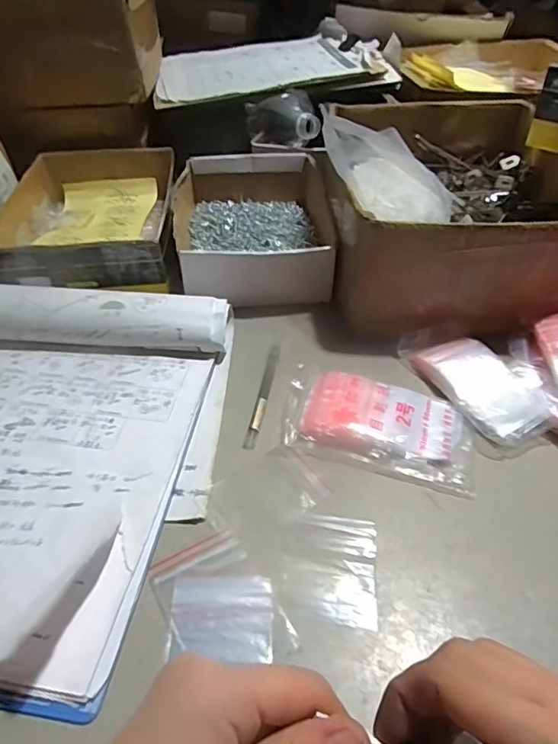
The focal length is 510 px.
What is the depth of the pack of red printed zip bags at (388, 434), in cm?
40.6
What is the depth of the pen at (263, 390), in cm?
43.8
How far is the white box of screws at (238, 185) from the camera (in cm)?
60.1
